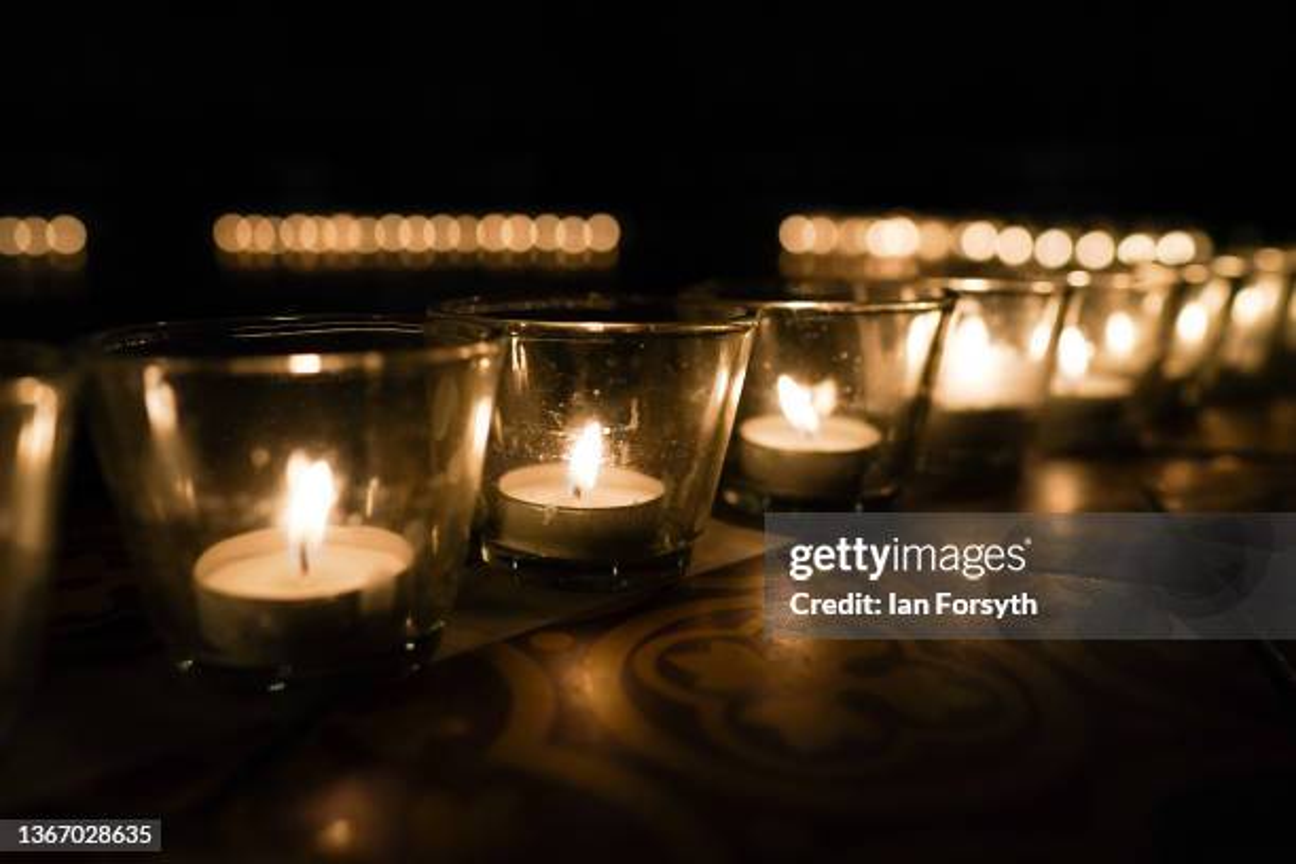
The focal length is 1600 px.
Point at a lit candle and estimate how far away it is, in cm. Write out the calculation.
Position in the image: (301, 581)
Edges: (200, 625), (403, 538)
Span in pixels = sqrt((403 - 200)**2 + (625 - 538)**2) = 221 px
Actual span ~ 3.9 cm
Distance = focal length * actual span / span in pixels = 1600 * 3.9 / 221 = 28.2 cm
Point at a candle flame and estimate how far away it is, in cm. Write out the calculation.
Position in the image: (308, 507)
Edges: (303, 572), (310, 458)
Span in pixels = sqrt((310 - 303)**2 + (572 - 458)**2) = 114 px
Actual span ~ 2.1 cm
Distance = focal length * actual span / span in pixels = 1600 * 2.1 / 114 = 29.5 cm
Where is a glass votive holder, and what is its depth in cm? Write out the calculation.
Position in the image: (295, 486)
Edges: (117, 502), (481, 464)
Span in pixels = sqrt((481 - 117)**2 + (502 - 464)**2) = 366 px
Actual span ~ 6.5 cm
Distance = focal length * actual span / span in pixels = 1600 * 6.5 / 366 = 28.4 cm
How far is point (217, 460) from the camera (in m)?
0.280
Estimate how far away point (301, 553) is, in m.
0.289
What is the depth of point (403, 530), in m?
0.291
